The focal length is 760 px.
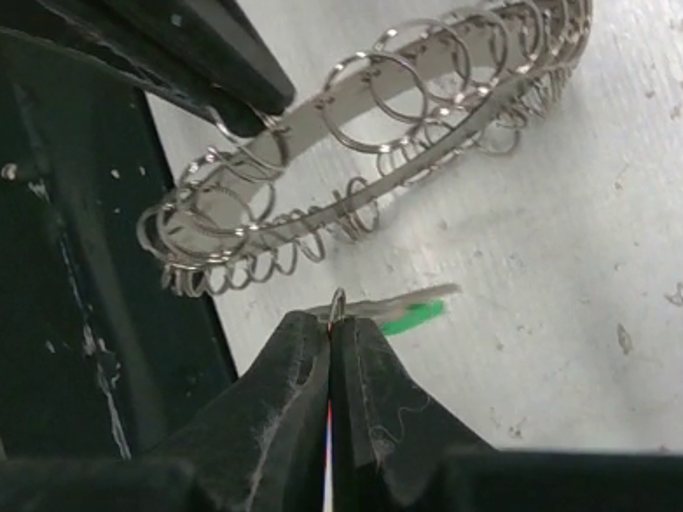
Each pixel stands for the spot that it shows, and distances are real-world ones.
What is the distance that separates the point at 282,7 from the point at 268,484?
0.28 meters

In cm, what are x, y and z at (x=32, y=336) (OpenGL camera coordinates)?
(-14.9, -3.9, -36.8)

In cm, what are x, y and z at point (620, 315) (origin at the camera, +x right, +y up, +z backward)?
(10.3, -2.2, -27.8)

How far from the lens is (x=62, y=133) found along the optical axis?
356mm

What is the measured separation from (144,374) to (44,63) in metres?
0.15

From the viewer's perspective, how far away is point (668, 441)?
274 millimetres

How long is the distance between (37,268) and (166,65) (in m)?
0.25

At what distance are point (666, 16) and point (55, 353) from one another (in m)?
0.30

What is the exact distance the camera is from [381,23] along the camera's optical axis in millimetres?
302

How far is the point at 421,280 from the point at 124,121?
15.5 centimetres

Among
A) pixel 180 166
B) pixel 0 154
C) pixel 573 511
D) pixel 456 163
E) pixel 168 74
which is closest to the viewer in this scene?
pixel 573 511

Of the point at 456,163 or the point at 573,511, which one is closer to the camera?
the point at 573,511

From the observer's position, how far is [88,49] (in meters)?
0.14

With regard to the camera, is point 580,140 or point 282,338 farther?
point 580,140

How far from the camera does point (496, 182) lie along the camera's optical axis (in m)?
0.29

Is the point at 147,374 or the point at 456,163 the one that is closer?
the point at 456,163

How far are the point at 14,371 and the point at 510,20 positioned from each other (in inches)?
11.95

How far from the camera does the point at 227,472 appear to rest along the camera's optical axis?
73 millimetres

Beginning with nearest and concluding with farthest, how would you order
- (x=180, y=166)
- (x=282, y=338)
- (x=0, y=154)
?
1. (x=282, y=338)
2. (x=180, y=166)
3. (x=0, y=154)

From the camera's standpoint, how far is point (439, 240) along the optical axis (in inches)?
11.78

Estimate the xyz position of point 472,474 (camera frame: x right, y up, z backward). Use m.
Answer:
(0.007, -0.011, -0.038)

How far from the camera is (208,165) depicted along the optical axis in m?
0.17

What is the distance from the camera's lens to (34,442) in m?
0.37
